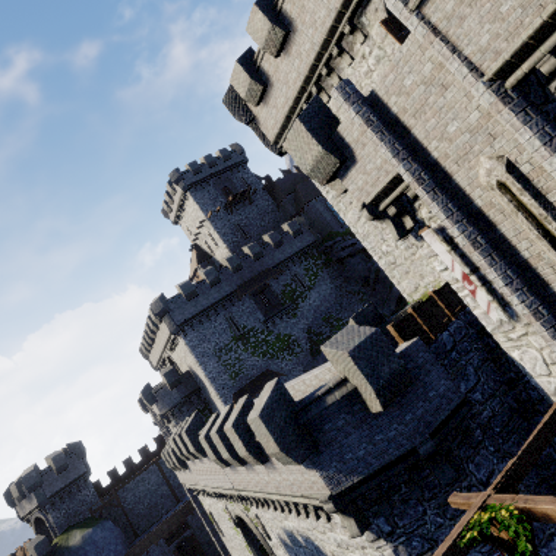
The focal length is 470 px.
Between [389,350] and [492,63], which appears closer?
[492,63]

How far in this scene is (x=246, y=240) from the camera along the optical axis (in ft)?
198

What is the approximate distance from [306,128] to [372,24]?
4.90m

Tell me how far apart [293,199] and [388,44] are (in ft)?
155

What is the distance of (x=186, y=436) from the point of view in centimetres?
2734

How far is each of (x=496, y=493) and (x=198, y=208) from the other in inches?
2103

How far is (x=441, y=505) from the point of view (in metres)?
14.6

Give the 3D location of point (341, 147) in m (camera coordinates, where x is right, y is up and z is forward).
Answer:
(1.77, 3.73, 12.88)

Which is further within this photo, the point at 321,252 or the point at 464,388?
the point at 321,252

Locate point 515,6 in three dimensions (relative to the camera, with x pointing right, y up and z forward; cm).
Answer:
(418, 479, 783)

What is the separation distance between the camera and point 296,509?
20109mm

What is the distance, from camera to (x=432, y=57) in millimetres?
9911

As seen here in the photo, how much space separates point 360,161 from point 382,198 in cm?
117

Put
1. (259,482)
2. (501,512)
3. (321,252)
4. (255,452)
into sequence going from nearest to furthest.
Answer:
1. (501,512)
2. (255,452)
3. (259,482)
4. (321,252)

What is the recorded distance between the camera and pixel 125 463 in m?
57.2

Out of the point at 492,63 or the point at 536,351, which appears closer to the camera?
the point at 492,63

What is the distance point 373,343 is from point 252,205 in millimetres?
50142

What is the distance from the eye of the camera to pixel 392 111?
11484mm

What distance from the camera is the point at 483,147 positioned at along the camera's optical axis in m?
10.2

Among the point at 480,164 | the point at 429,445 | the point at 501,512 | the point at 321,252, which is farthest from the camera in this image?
the point at 321,252

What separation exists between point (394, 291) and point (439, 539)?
134 ft

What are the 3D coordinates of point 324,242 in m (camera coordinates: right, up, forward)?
(5.40, 4.64, 56.51)

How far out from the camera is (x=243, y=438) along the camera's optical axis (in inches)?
724
